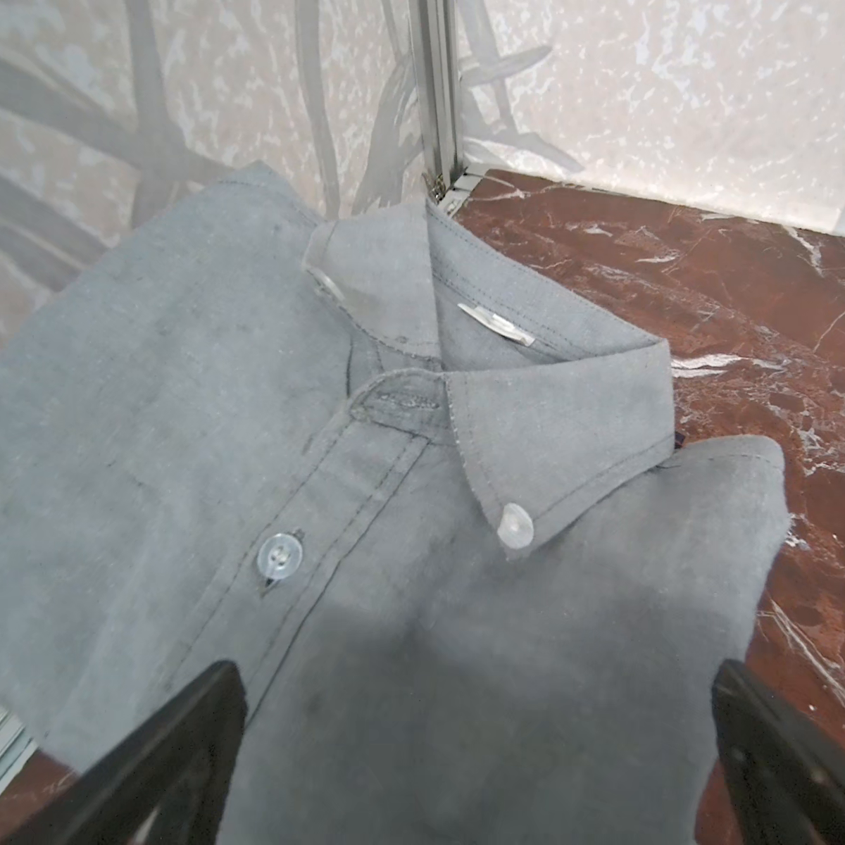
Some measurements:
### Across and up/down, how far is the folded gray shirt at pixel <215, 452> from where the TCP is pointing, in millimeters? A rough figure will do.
Left 88 millimeters, up 7 millimeters.

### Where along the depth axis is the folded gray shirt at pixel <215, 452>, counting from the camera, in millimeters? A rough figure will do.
161 millimeters.

